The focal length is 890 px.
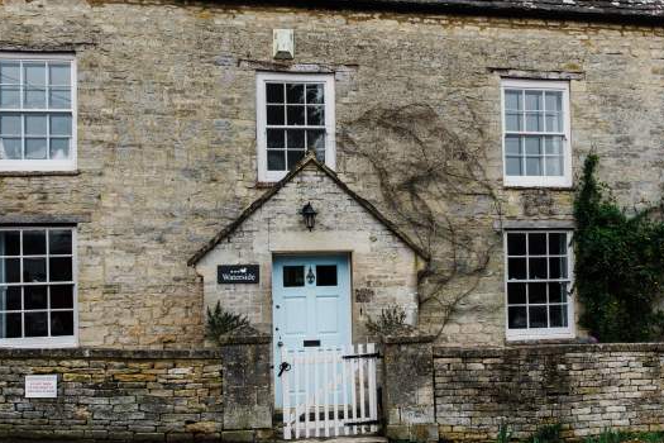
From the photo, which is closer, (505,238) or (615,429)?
(615,429)

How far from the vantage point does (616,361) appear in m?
12.2

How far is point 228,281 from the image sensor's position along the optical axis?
42.3ft

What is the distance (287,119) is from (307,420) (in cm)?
575

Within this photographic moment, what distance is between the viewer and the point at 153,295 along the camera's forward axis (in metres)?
14.8

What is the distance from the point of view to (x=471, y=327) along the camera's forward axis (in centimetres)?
1559

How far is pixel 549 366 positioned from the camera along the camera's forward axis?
12.0m

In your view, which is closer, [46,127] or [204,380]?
[204,380]

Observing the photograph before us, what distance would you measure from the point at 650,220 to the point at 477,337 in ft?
13.0

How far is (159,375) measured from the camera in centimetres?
1151

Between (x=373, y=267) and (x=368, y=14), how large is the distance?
487 centimetres

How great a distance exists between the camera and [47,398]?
37.9 ft

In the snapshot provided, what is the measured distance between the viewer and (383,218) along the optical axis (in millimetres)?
13359

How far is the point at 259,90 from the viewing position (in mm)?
15281

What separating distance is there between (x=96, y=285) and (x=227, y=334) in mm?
3630

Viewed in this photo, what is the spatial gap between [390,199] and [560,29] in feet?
15.2

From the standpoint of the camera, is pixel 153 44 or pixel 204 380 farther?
pixel 153 44

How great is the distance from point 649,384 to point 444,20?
732 centimetres

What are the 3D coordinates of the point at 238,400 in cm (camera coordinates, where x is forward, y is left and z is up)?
(1147, 116, -225)

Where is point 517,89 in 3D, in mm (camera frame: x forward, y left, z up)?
(16154, -3452, 2452)

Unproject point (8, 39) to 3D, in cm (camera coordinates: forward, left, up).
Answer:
(1464, 522, 295)
